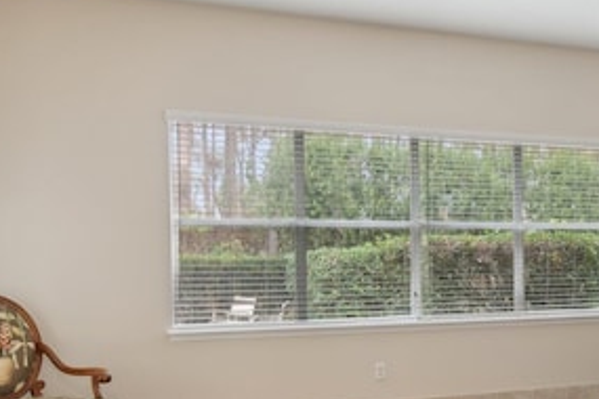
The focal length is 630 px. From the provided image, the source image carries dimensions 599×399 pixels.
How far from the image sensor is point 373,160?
4458 mm

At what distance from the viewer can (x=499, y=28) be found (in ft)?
14.6

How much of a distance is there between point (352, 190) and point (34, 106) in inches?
77.6

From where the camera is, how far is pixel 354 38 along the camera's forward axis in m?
4.50

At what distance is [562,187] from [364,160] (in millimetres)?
1613

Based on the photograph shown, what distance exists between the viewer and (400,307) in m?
4.42

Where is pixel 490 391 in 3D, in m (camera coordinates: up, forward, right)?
(-1.42, 4.40, 1.41)

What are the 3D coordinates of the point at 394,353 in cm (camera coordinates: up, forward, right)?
(-108, 431, 67)

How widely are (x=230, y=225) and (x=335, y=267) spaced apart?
2.46 feet

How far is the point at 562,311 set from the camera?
4.59 metres

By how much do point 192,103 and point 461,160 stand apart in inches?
74.9

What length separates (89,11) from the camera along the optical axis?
13.9ft

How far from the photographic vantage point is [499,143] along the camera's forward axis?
15.2 ft

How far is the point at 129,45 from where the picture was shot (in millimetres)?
4253

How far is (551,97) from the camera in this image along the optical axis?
4720mm

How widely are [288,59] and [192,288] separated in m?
1.64

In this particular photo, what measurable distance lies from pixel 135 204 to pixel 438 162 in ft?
6.75

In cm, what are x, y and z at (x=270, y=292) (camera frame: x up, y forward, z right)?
(-63, 425, -17)
